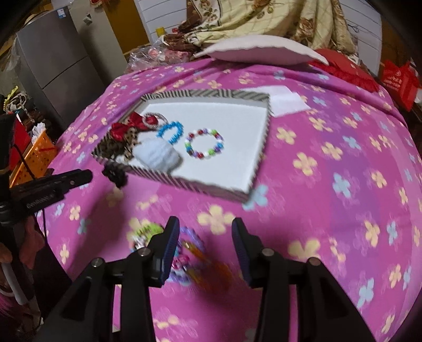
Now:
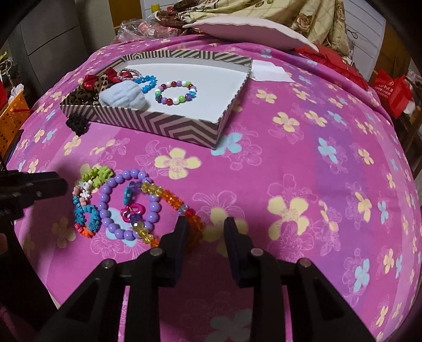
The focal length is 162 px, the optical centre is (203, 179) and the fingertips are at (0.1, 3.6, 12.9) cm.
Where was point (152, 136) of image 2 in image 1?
[192, 194]
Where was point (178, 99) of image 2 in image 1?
[208, 152]
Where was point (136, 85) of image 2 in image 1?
[168, 144]
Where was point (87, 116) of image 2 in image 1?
[124, 169]
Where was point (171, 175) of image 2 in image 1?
[212, 231]
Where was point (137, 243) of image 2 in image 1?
[191, 284]
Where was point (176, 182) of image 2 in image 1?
[217, 237]
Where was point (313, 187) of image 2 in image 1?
[326, 226]
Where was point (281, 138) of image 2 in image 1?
[301, 184]
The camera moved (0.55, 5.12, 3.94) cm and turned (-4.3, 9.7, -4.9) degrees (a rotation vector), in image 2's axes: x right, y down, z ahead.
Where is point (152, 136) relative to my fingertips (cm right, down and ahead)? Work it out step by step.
Match in image 1: (192, 194)
Lens distortion: small
Corrected for the turn = (192, 194) rotated by (4.3, -9.7, 4.9) degrees = (163, 180)
Parallax in y = 180 - 136 = 44 px
Pixels from centre = 180 - 179 = 1 px
Depth = (focal length × move down - pixels from centre × move ahead) / parallax = (162 × 5.12 - 1 × 3.94) / 44 = (829.44 - 3.94) / 44 = 825.5 / 44 = 18.8 cm
Right of the camera ≈ -6.3 cm
Down from the camera ≈ -5.4 cm
From the fingertips = (right, down, depth) - fingertips = (-6.3, -5.4, 18.8) - (0.1, 3.6, 12.9) = (-6.4, -9.0, 5.9) cm
Would closing now pinch that exact spot? no
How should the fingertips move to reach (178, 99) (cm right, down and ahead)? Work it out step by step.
Match in image 1: (208, 152)
Lens distortion: too large to triangulate
Estimated depth ≈ 20.3 cm
Right of the camera ≈ -3.5 cm
Down from the camera ≈ -11.3 cm
From the fingertips = (right, down, depth) - fingertips = (-3.5, -11.3, 20.3) - (0.1, 3.6, 12.9) = (-3.6, -14.9, 7.4) cm
Would closing now pinch that exact spot? no
